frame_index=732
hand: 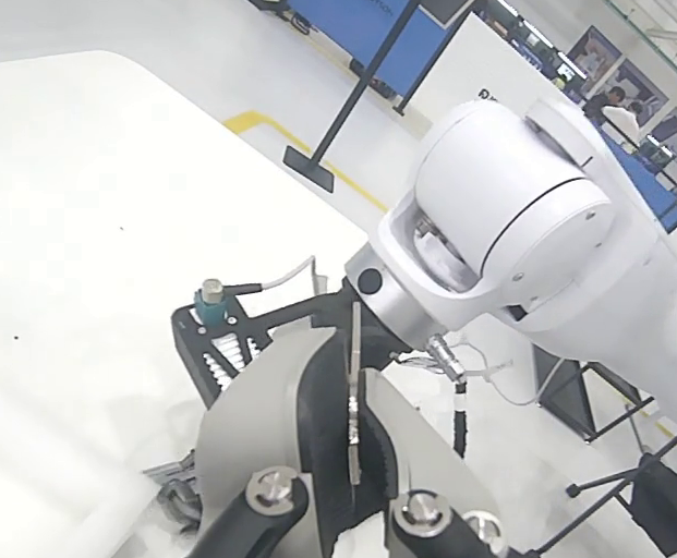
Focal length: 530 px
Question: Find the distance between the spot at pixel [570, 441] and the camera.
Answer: 2.3 m

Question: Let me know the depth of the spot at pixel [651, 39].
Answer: 5.3 m

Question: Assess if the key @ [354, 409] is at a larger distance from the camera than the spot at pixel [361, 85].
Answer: nope

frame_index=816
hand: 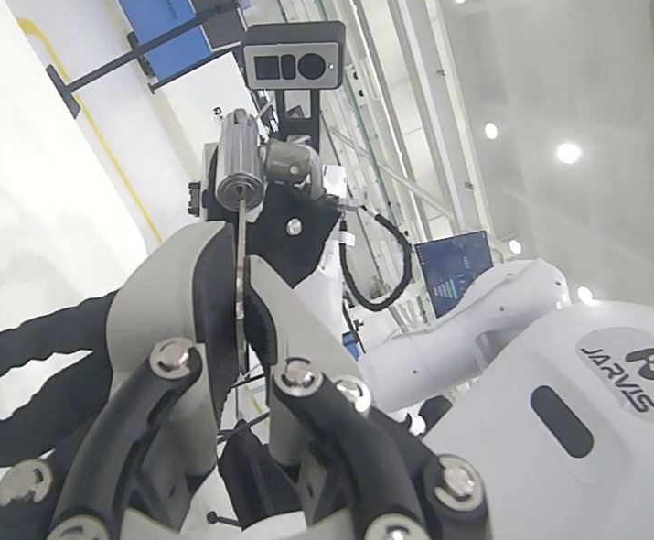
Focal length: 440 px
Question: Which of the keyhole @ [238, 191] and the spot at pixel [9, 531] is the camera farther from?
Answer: the keyhole @ [238, 191]

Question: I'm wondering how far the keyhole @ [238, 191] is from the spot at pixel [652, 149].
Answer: 5.3 m

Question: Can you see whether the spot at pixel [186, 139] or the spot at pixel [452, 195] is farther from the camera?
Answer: the spot at pixel [452, 195]

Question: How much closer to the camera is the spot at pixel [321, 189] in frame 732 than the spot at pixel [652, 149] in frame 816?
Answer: 1.7 m

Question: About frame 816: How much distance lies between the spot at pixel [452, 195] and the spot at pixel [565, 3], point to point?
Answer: 2.2 m

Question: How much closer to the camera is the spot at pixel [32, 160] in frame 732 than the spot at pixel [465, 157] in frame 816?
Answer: 5.0 m

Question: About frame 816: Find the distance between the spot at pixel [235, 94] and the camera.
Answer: 4.1 m

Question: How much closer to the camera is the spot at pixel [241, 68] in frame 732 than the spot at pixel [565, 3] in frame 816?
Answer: 0.9 m

